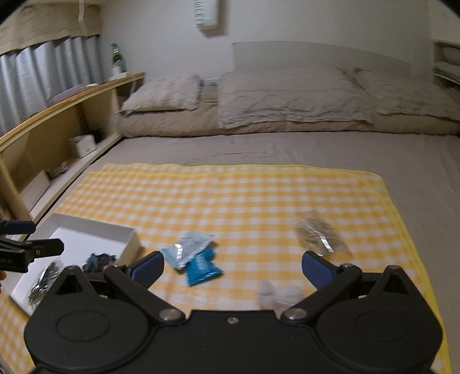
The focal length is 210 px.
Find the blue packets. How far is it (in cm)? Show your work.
Position in the image: (198, 260)
Edge pixels: (185, 274), (213, 262)
Span in the image = sqrt((213 - 185)**2 + (274 - 262)**2) = 30 px
True span ~ 5.3 cm
Distance = focal length * true span / span in the image = 210 * 5.3 / 30 = 37.1 cm
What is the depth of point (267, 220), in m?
0.450
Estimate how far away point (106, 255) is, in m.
0.332
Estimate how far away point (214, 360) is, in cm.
3.9
